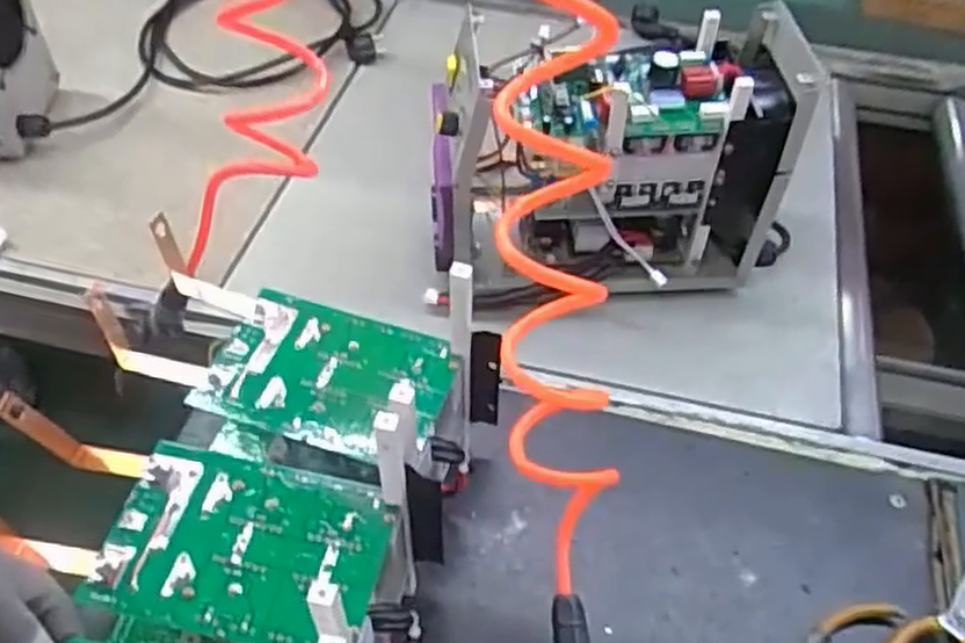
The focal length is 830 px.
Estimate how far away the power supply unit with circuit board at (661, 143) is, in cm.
77.4
